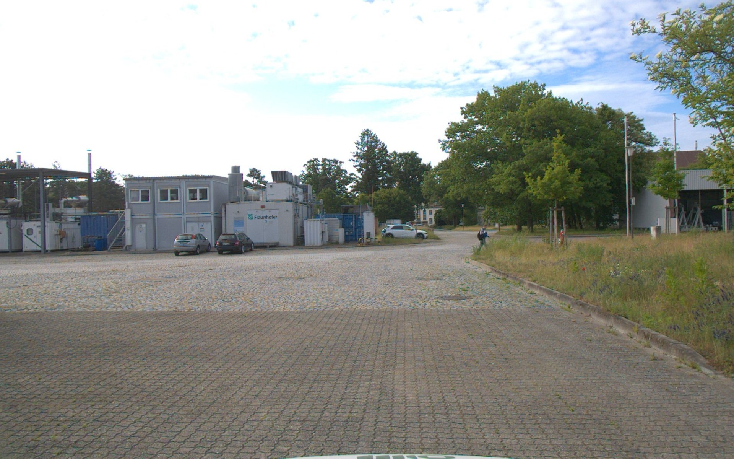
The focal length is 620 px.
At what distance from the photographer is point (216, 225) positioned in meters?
51.6

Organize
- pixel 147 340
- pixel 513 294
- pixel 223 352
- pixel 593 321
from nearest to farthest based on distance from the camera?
pixel 223 352 < pixel 147 340 < pixel 593 321 < pixel 513 294

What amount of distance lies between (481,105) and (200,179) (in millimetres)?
36536

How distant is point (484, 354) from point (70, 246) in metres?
58.3

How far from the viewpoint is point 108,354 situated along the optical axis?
7.55m

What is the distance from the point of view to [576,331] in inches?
337

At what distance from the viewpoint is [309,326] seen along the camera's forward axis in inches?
376

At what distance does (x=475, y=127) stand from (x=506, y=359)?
2846 inches

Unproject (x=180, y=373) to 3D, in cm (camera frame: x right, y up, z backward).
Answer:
(-205, -149, -656)

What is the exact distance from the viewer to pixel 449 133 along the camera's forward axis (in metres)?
76.7

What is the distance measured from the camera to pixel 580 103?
6599 centimetres

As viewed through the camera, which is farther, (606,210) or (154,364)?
(606,210)

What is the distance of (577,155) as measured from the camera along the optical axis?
6079cm

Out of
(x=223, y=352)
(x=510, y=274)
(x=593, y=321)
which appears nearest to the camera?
(x=223, y=352)

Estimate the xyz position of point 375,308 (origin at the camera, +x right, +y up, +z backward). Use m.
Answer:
(0.04, -1.46, -11.34)

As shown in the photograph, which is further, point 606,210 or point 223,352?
point 606,210

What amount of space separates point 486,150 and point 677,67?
2417 inches

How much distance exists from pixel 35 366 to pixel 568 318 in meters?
7.46

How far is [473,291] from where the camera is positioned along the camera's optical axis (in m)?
14.2

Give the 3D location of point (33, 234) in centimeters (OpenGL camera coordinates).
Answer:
(-2994, -73, -5435)

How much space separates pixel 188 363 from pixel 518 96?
6923 centimetres

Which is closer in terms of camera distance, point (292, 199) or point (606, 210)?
point (292, 199)

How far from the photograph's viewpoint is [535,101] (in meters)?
68.4
